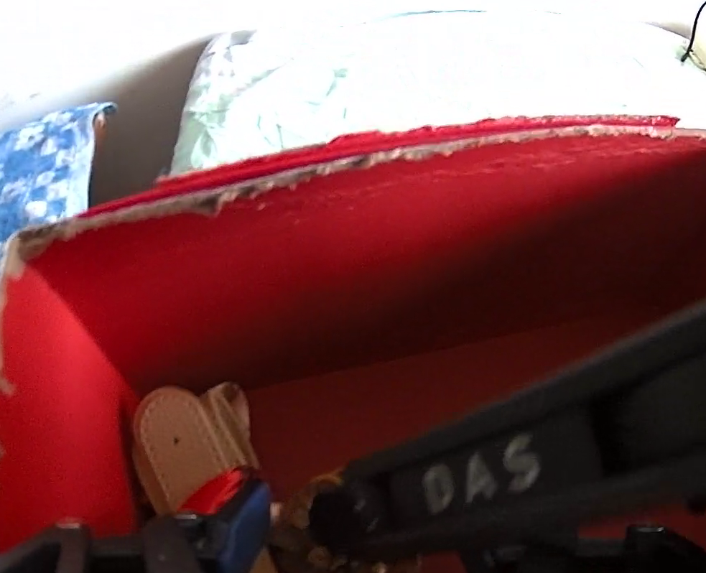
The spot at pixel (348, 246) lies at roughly 18.2cm from the camera.
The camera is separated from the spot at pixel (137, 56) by 49.2cm.
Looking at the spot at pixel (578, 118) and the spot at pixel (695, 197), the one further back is the spot at pixel (695, 197).
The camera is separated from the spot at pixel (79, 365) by 17.2cm.
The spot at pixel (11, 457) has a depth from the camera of 11.0cm.
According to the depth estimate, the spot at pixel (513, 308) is 24.1cm from the camera.
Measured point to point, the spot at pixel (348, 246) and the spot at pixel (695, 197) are 15.3cm apart.
